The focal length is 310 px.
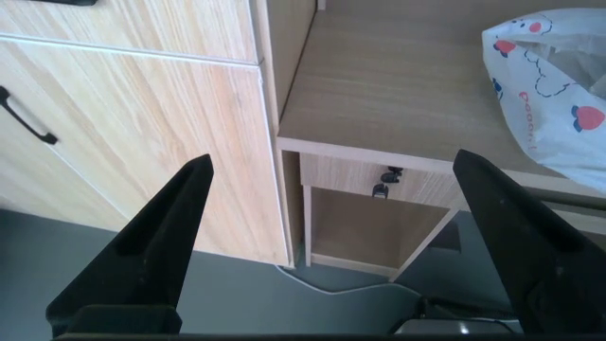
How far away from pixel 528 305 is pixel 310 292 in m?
0.975

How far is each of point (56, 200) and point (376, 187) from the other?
927 millimetres

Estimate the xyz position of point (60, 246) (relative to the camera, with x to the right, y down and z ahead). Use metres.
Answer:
(-0.854, 0.245, 1.088)

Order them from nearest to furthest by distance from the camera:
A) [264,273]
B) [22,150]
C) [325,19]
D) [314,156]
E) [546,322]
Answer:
[546,322] → [314,156] → [325,19] → [22,150] → [264,273]

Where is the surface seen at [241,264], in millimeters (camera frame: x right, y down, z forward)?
(-206, 297, 1052)

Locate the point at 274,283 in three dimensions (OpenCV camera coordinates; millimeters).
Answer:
(-94, 348, 1016)

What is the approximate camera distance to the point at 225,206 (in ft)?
2.180

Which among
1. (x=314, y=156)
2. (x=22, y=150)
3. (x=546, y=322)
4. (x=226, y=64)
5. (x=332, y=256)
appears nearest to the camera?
(x=546, y=322)

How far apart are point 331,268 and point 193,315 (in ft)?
1.507

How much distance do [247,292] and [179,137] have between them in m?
0.677

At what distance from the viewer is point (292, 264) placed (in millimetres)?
975

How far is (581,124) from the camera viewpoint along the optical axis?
33.7 centimetres

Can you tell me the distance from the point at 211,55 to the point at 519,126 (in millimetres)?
390

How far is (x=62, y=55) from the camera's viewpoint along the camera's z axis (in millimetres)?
380

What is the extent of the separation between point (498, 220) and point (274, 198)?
0.507 m

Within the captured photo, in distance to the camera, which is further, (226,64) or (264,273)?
(264,273)

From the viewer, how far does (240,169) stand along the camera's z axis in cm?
52.6

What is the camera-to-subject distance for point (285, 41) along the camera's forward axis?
1.324ft

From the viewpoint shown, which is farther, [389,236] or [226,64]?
[389,236]

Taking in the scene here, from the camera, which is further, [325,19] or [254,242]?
[254,242]

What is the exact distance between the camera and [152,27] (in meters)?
0.322

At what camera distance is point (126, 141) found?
0.517 metres

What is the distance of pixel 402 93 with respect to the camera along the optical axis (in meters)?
0.473
